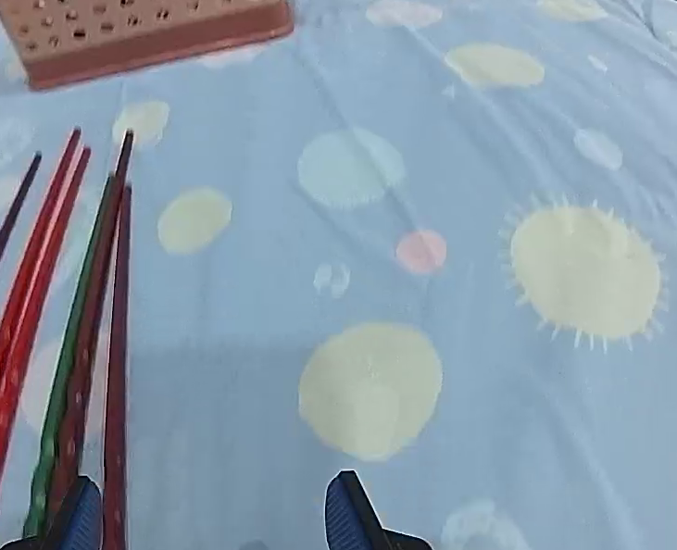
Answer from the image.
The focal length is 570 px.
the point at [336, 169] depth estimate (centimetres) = 24.3
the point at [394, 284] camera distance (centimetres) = 20.2
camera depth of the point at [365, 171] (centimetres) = 24.0
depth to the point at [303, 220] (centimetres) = 22.6
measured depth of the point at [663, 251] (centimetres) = 20.1
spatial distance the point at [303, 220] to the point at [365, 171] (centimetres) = 3.7
